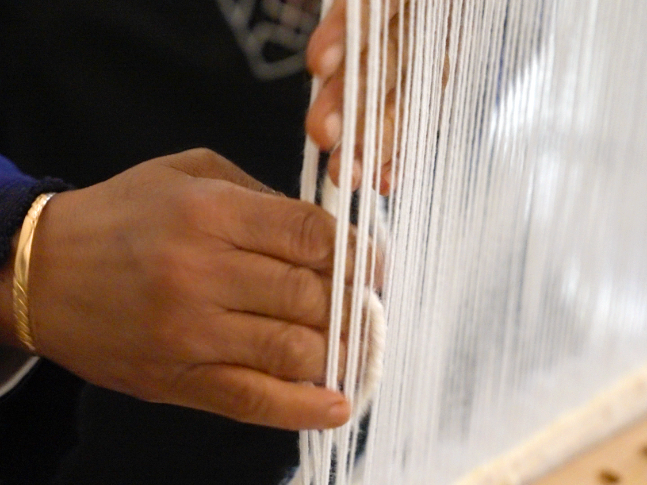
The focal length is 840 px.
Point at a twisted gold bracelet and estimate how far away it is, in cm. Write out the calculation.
Pixel: (23, 271)
Edge pixels: (25, 345), (37, 197)
Span in the image = √((37 − 25)² + (345 − 197)²) = 148 px
Physical span ≈ 6.0 cm
Distance = focal length × physical span ÷ span in the image = 840 × 6.0 ÷ 148 = 34.1 cm
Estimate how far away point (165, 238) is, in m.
0.31
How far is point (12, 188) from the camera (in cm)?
34.6
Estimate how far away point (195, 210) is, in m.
0.30
